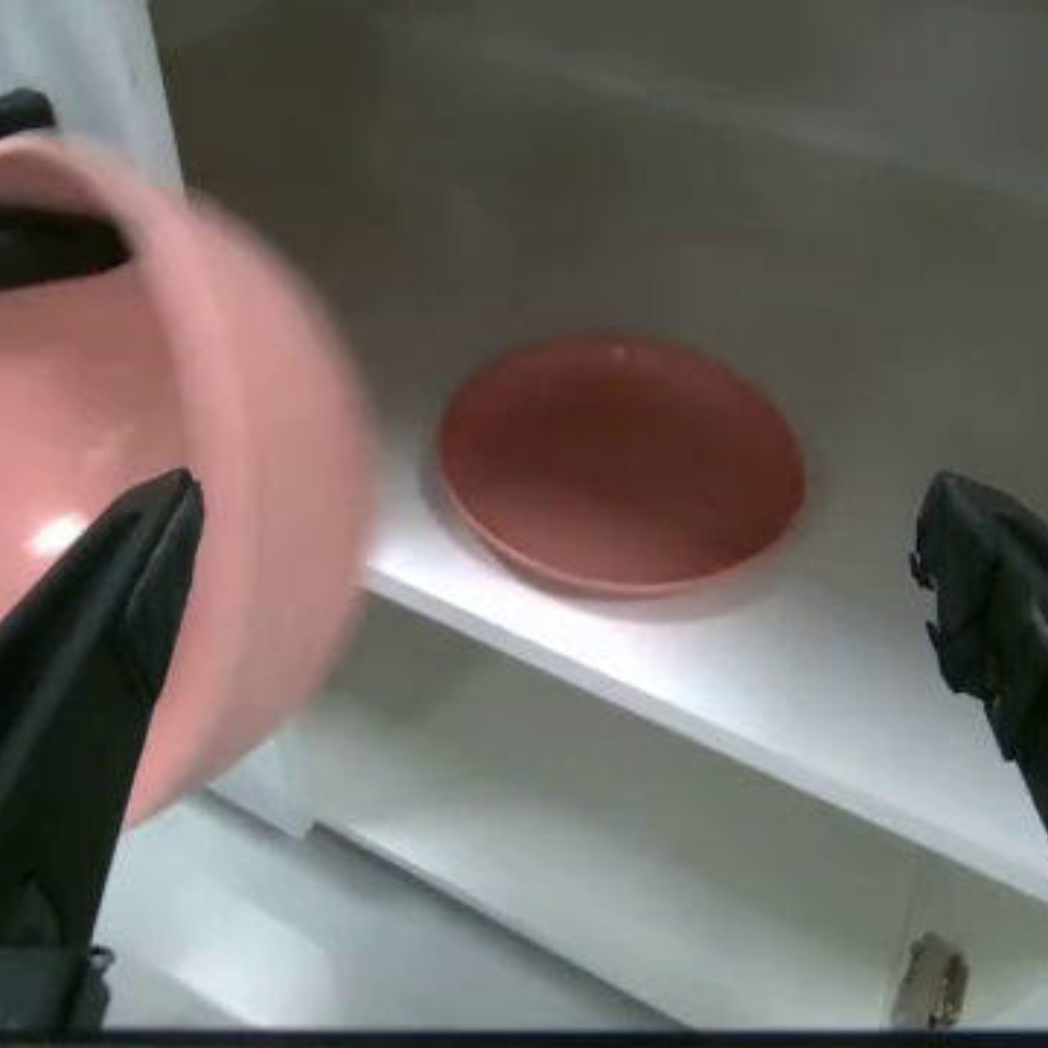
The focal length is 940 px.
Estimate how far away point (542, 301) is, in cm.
51.7
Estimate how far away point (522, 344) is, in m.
0.47
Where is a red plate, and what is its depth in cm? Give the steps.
Pixel: (618, 461)
Endpoints: (435, 467), (804, 467)
Apparent size = 804 - 435 = 369 px
Real size ≈ 16.1 cm
Distance = focal length * real size / apparent size = 940 * 16.1 / 369 = 41.0 cm
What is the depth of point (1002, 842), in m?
0.32
